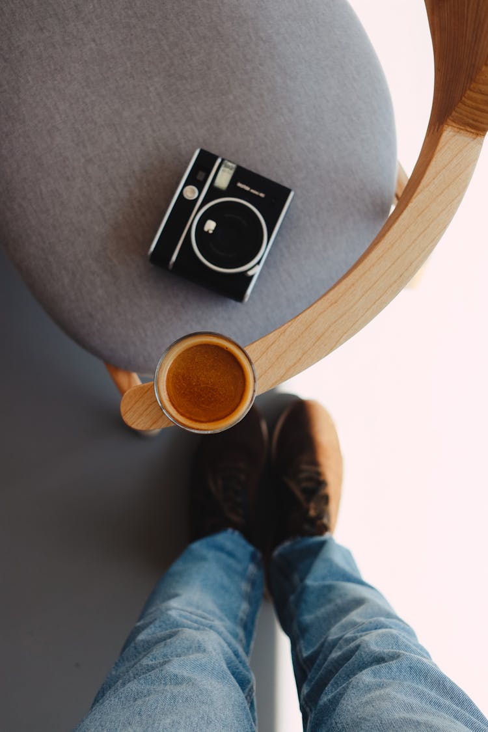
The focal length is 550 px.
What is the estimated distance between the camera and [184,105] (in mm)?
680

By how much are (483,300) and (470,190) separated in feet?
0.78

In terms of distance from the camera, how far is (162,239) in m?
0.65

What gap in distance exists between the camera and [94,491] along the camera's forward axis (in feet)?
3.38

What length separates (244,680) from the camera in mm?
680

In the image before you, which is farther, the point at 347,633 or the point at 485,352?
the point at 485,352

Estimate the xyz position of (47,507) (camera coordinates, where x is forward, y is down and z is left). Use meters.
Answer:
(1.02, 0.26, 0.36)

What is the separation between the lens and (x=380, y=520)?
1.11m

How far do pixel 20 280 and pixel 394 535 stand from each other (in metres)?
0.89

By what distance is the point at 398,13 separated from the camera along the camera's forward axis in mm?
1161

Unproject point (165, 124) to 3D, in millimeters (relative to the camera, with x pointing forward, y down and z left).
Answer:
(679, -300, 97)

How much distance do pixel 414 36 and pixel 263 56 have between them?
66 cm

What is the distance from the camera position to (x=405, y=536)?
3.62 feet

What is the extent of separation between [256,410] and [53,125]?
62 cm

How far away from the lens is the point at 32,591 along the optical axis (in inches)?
39.0

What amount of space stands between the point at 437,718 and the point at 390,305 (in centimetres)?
80

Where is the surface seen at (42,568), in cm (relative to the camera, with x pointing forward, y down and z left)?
(100, 37, 37)

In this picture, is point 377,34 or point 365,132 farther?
point 377,34

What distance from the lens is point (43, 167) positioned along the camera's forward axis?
2.18 feet

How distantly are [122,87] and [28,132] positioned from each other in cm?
13

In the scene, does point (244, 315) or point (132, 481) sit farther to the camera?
point (132, 481)
